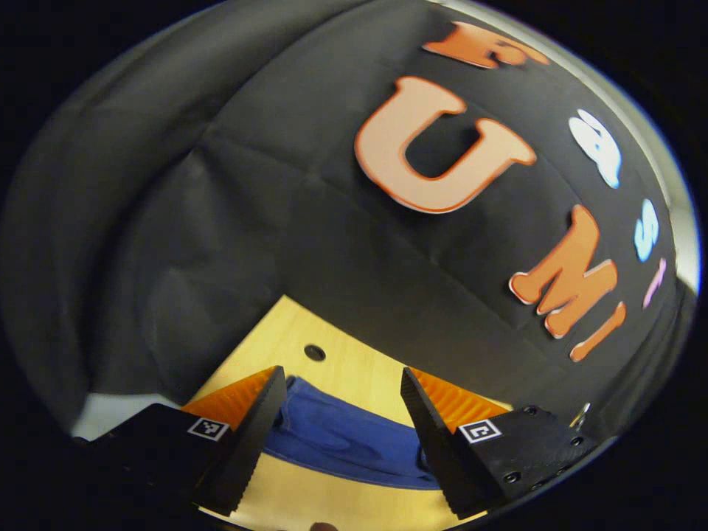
What distance separates point (335, 336) from point (307, 113), in centimetres? Number only.
Answer:
67.2
Point (271, 355) is less than 30 cm from camera, true? Return a boolean.
Answer:
False
How far are point (271, 355) and point (286, 420) from each other, in centimetres? Number only.
Answer:
16.8
What's the camera depth reading for point (307, 113), in centimetres? Number only.
Answer:
41.3
